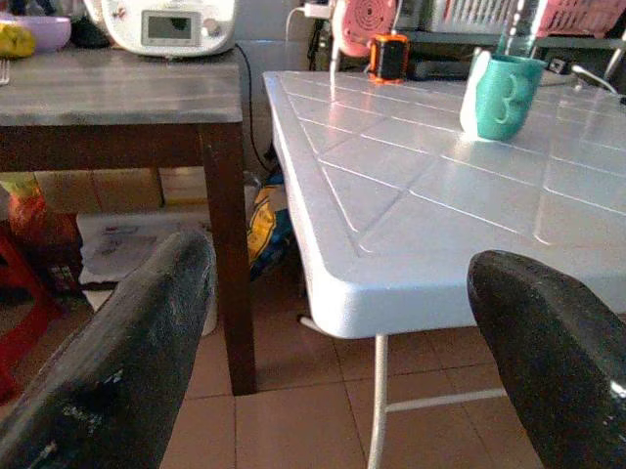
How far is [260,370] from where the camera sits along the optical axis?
3.290ft

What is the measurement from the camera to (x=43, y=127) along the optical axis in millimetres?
515

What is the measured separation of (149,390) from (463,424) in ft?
3.296

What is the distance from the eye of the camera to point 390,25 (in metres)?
0.795

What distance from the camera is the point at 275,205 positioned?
932 mm

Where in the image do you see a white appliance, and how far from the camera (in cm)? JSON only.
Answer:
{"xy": [161, 25], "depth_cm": 80.3}

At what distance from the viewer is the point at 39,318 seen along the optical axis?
103.2cm

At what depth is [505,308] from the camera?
85 mm

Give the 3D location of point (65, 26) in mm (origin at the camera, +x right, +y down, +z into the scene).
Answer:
(-561, -462, 880)

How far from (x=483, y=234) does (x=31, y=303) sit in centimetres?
120.3

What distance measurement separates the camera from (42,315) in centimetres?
104.5

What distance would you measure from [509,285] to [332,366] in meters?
0.994

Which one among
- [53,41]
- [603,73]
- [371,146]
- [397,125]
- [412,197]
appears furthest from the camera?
[603,73]

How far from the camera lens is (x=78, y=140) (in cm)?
53.3

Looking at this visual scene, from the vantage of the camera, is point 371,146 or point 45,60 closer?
point 371,146

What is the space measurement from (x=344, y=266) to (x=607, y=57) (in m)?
1.107

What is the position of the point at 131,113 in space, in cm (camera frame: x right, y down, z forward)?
(-24.8, -16.1, 53.0)

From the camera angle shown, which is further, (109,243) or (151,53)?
(109,243)
